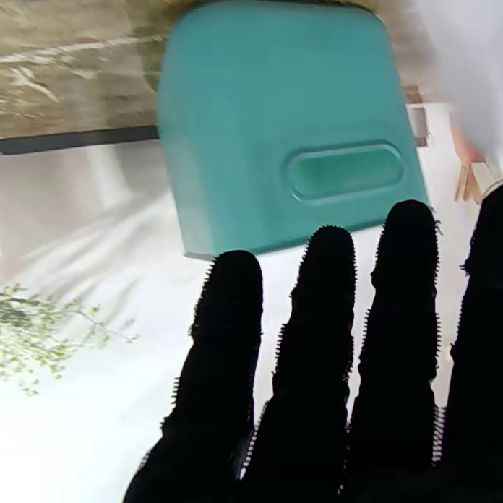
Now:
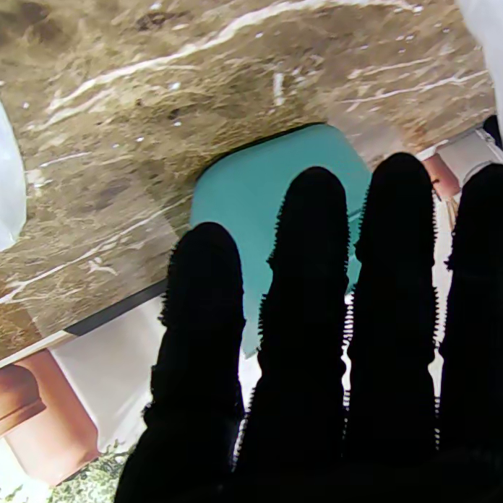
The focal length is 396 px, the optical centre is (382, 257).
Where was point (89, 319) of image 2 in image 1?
[19, 141]
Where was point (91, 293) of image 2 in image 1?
[19, 110]
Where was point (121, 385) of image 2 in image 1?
[40, 227]
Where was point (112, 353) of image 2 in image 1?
[39, 188]
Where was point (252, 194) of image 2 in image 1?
[246, 65]
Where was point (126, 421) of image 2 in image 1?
[34, 267]
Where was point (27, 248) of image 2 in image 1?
out of view
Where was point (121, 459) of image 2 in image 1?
[18, 305]
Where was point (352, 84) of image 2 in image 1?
out of view
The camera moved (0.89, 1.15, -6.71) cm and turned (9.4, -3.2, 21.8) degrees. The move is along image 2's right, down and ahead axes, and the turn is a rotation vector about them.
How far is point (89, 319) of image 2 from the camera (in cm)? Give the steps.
Match in image 1: (19, 141)
Lens distortion: too large to triangulate
Estimated depth ≈ 50.3 cm
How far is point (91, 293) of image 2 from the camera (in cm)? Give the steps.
Match in image 1: (19, 110)
Lens distortion: too large to triangulate
Estimated depth ≈ 41.6 cm
